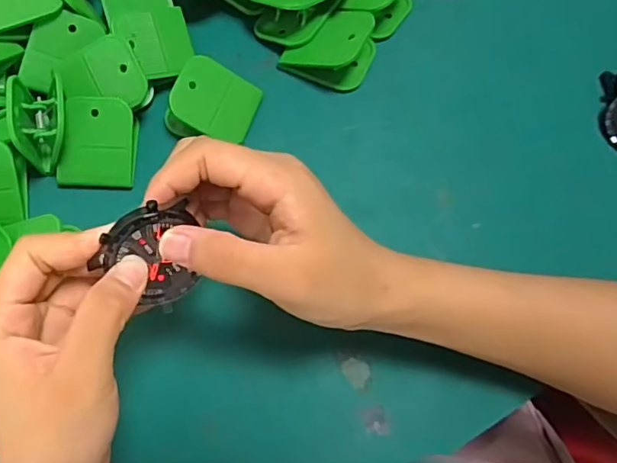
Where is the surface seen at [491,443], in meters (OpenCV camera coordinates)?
(0.136, 0.163, 0.485)

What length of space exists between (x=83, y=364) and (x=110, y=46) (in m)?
0.21

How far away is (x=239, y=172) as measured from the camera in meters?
0.23

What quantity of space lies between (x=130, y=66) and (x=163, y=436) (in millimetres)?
210

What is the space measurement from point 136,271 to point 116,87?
15.2 cm

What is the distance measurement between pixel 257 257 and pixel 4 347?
0.342 ft

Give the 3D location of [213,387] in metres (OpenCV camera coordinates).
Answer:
(-0.052, 0.081, 0.293)

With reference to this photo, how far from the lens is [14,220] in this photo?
30.3 centimetres

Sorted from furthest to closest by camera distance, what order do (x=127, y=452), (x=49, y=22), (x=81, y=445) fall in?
(x=49, y=22) → (x=127, y=452) → (x=81, y=445)

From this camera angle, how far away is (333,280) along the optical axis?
23.5 centimetres

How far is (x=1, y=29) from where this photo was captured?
0.30 meters

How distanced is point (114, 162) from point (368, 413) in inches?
7.96

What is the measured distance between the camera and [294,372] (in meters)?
0.31

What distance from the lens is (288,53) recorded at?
36.3 centimetres

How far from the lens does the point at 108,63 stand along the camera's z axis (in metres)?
0.32

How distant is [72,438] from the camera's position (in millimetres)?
202

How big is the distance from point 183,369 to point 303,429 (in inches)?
2.71

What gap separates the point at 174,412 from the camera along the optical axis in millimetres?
287

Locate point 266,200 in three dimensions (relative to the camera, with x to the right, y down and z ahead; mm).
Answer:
(-19, -14, 231)

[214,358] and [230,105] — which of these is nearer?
[214,358]

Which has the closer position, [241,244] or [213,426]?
[241,244]

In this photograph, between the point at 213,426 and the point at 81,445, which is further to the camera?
the point at 213,426

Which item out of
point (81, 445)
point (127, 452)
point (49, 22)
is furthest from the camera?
point (49, 22)
